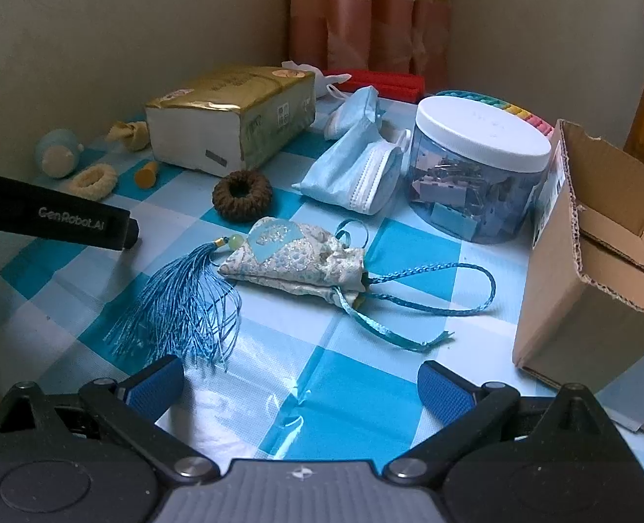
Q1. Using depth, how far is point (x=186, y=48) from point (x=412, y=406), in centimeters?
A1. 50.7 centimeters.

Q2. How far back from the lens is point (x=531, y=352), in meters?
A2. 0.143 meters.

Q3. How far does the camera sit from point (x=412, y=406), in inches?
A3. 5.7 inches.

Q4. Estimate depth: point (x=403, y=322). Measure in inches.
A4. 7.0 inches.

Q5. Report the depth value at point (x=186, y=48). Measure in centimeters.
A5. 42.0 centimeters.

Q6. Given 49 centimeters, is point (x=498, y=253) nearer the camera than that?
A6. Yes.

